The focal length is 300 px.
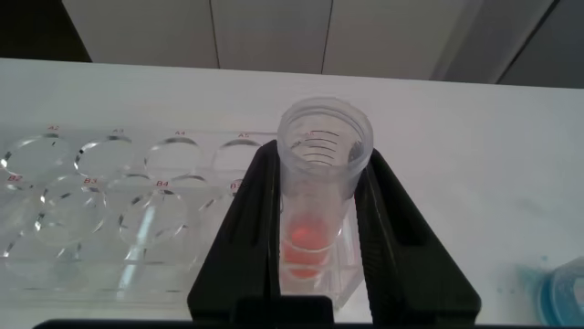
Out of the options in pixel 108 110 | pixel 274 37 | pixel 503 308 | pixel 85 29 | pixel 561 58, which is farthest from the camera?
pixel 561 58

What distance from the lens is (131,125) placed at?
266 mm

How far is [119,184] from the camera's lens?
0.149 m

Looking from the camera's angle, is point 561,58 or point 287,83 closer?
point 287,83

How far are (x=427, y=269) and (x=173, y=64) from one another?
1.118m

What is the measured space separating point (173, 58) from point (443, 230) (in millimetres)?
1037

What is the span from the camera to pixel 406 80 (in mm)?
328

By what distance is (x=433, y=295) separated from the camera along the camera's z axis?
0.065 meters

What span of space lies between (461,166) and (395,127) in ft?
0.216

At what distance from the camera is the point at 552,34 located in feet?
3.568

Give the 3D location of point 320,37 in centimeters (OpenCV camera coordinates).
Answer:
(11.8, -43.6, 102.2)

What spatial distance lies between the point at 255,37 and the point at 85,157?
964 mm

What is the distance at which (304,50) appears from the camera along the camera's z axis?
1057 millimetres

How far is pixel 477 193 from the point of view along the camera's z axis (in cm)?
23.7

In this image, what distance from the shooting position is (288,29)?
39.27 inches

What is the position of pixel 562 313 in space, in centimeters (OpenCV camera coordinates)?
(16.0, 8.6, 17.0)

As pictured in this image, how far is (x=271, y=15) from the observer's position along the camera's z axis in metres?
0.963

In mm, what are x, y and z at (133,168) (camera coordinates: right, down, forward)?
(-80, 3, 154)

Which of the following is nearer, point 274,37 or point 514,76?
point 274,37

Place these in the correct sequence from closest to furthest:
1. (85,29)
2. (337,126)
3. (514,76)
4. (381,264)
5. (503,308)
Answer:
1. (381,264)
2. (337,126)
3. (503,308)
4. (85,29)
5. (514,76)

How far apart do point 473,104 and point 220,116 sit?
10.27 inches

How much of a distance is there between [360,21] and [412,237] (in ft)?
3.068

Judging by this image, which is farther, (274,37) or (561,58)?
(561,58)
